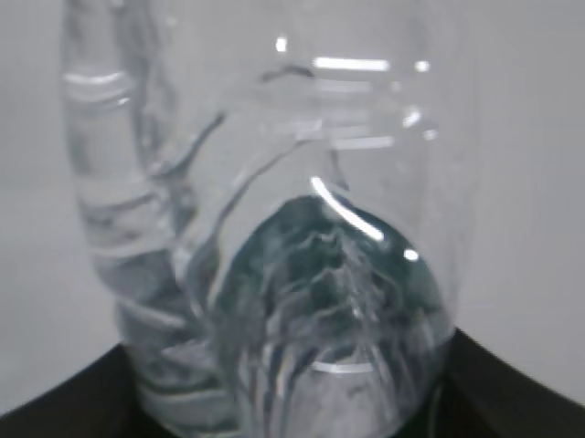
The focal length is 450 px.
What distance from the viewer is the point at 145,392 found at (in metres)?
0.074

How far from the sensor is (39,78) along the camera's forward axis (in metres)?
0.249

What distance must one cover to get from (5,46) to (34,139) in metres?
0.048

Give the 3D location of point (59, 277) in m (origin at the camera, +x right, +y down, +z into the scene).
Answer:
(-0.130, 0.042, 0.251)

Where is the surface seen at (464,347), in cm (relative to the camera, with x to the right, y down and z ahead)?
(3.2, 2.7, 8.4)

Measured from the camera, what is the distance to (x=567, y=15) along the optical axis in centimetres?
37.9

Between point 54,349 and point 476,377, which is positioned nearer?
point 476,377

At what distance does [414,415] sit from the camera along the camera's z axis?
0.092 metres

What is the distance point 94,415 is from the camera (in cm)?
6.4

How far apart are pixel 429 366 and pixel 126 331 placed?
24.5 centimetres

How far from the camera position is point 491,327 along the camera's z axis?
0.364 meters

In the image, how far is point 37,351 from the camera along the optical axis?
234 mm

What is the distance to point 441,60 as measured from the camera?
1.197ft

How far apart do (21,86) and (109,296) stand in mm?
131

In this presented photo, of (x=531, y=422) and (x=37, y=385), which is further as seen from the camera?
(x=37, y=385)

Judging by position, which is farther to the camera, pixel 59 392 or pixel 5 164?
pixel 5 164
